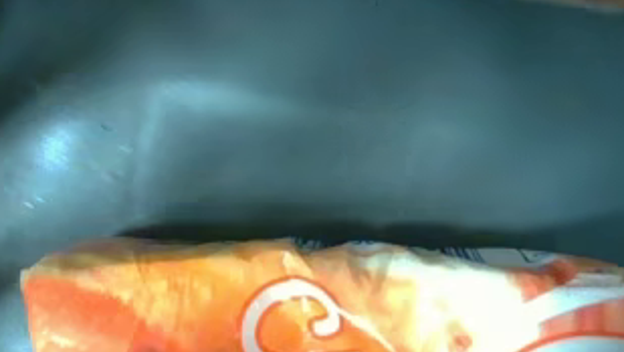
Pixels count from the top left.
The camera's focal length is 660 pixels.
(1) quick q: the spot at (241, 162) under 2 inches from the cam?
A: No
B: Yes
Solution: A
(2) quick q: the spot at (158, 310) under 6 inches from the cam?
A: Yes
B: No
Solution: A
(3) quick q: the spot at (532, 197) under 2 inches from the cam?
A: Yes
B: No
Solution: B
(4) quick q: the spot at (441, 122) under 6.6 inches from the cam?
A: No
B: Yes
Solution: B
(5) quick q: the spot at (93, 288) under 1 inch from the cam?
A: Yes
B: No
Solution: B
